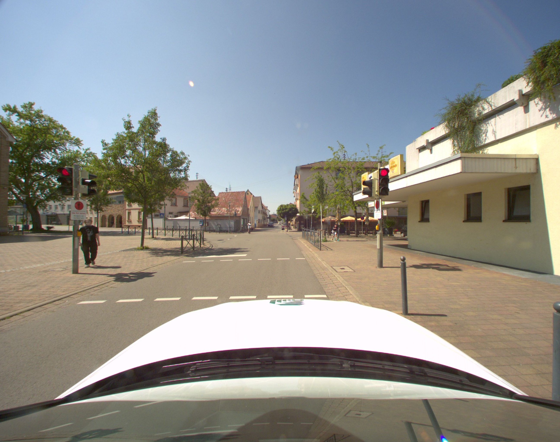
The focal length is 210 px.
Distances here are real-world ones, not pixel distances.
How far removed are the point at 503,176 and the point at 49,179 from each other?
158ft

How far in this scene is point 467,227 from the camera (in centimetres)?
755

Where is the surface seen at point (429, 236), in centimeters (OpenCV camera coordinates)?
(650, 74, 937)

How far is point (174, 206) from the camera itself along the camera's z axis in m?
45.0

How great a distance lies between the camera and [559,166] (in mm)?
5125

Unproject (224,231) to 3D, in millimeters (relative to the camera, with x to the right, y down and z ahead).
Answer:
(-9605, 1812, 34009)

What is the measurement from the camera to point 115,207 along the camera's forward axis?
45.0 metres

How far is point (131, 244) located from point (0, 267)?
26.8 ft

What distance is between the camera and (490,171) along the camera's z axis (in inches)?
219

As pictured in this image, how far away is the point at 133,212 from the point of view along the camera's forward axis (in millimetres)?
41755

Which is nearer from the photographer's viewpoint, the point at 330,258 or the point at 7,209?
the point at 330,258

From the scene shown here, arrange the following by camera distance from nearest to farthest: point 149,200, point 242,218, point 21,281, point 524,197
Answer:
point 21,281
point 524,197
point 149,200
point 242,218

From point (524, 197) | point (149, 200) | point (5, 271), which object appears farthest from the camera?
point (149, 200)

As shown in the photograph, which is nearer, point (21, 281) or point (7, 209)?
point (21, 281)

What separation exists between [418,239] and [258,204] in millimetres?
50161

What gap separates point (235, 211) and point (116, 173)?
77.2 feet

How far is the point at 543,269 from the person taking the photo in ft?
17.8

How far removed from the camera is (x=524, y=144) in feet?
19.2

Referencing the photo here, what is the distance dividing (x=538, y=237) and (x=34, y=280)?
43.8 feet

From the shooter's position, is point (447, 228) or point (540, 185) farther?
point (447, 228)

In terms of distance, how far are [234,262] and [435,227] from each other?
28.0 ft

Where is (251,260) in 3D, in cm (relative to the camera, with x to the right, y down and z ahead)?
(-127, 156, 810)

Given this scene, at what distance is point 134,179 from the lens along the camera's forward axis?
11405mm
